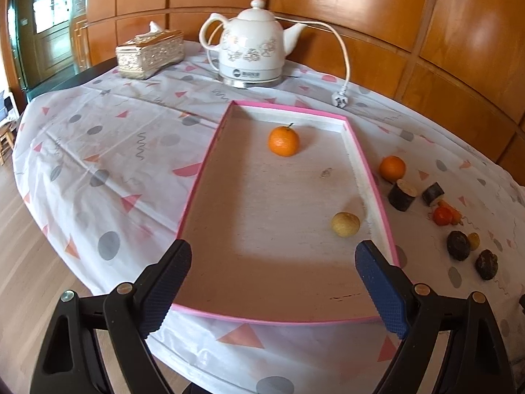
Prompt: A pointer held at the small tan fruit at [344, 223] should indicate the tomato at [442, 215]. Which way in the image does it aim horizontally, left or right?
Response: Right

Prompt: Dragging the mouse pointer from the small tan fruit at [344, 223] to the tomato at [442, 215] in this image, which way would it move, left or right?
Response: Right

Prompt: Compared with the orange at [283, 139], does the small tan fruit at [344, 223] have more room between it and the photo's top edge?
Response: Yes

